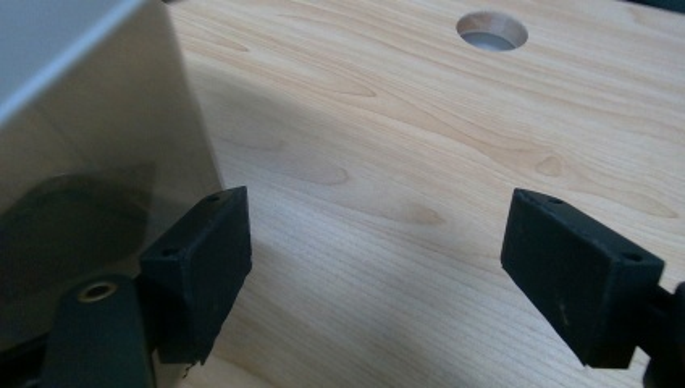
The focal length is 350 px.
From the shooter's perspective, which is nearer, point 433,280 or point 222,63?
point 433,280

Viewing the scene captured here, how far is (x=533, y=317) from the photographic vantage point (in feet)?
0.464

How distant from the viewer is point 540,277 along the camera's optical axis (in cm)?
8.5

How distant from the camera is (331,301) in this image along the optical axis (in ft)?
0.481

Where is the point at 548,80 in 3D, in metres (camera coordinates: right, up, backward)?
(0.131, 0.072, -0.221)

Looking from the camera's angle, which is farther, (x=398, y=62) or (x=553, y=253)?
(x=398, y=62)

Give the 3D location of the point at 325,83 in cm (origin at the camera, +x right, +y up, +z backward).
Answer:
(-1.0, 7.0, -22.2)

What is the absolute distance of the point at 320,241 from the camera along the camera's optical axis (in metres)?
0.162

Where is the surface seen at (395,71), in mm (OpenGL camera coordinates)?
(34, 79, -227)

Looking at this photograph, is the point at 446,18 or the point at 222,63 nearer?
the point at 222,63

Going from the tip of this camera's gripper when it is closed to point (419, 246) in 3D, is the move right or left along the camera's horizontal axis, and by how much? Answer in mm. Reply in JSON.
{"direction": "right", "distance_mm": 26}

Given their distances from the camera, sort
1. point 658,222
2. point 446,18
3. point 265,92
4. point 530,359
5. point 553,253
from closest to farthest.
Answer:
point 553,253 → point 530,359 → point 658,222 → point 265,92 → point 446,18

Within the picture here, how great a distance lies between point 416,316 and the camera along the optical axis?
143mm

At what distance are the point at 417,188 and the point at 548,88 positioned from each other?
0.382ft

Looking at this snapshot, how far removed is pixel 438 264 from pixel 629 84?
0.179 meters

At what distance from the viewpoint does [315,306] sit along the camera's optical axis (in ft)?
0.478

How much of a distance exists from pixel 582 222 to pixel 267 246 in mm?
122

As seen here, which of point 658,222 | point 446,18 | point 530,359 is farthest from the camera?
point 446,18

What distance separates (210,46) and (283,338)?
0.206 m

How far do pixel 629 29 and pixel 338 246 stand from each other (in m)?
0.264

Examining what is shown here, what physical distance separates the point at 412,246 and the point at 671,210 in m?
0.127

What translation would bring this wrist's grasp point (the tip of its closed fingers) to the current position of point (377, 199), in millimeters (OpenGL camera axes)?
(9, 4, -62)

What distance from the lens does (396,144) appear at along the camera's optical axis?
19.3 cm

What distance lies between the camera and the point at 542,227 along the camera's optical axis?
85 millimetres

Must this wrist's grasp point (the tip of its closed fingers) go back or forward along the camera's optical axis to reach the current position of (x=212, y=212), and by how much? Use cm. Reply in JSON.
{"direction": "back", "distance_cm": 3.0}

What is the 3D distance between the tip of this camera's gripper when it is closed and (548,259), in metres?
0.051

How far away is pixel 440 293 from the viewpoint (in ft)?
0.484
